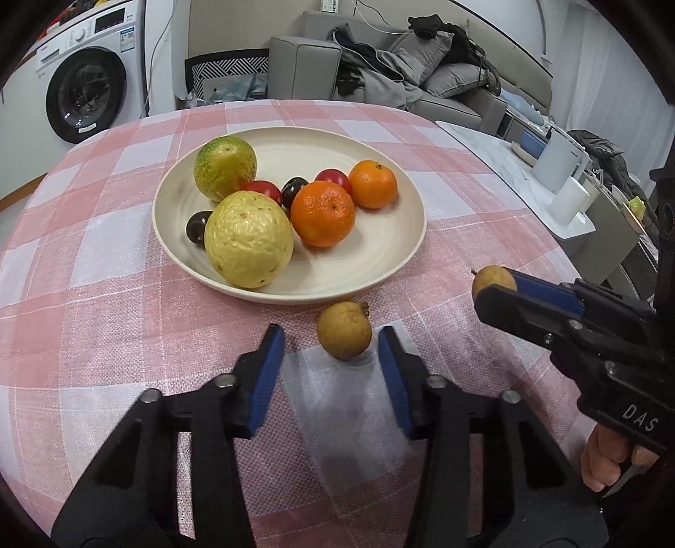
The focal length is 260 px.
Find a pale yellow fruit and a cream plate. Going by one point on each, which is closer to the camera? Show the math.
Pale yellow fruit: pixel (247, 232), depth ≈ 11.0 cm
Cream plate: pixel (385, 238), depth ≈ 18.4 cm
Comparison: 11.0 < 18.4
Answer: pale yellow fruit
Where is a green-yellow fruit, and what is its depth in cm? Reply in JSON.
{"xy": [226, 164], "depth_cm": 14.7}
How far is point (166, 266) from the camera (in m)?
0.143
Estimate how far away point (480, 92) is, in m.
1.128
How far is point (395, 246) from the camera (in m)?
0.173
